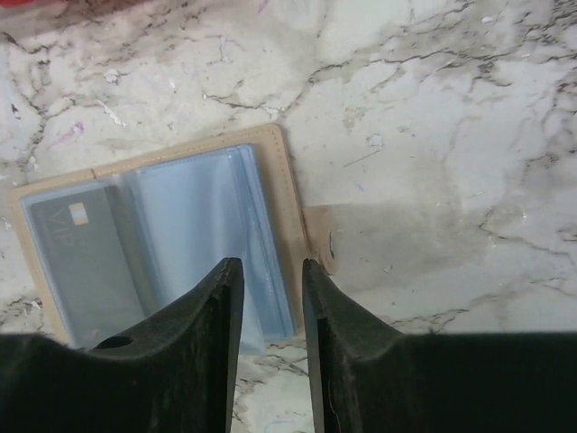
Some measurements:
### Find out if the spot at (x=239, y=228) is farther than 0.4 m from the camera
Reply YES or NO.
NO

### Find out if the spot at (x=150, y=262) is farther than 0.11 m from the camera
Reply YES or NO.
YES

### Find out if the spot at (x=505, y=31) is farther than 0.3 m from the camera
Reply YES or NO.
NO

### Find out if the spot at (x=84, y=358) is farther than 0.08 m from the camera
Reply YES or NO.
NO

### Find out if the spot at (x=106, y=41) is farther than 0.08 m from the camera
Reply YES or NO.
YES

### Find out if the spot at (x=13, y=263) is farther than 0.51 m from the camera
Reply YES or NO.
NO

